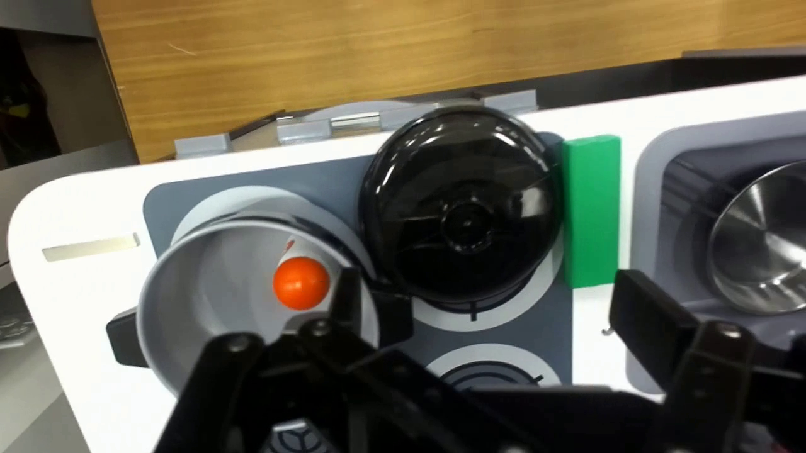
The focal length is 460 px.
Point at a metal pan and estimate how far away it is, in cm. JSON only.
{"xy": [766, 239], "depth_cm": 36.1}
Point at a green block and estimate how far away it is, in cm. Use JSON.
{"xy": [592, 211], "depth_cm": 26.8}
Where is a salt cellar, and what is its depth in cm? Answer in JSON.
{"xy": [300, 284], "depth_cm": 23.7}
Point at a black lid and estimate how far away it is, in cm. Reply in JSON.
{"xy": [466, 202], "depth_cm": 26.5}
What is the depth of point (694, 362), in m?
0.095
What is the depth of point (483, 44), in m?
0.731
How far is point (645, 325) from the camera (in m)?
0.139
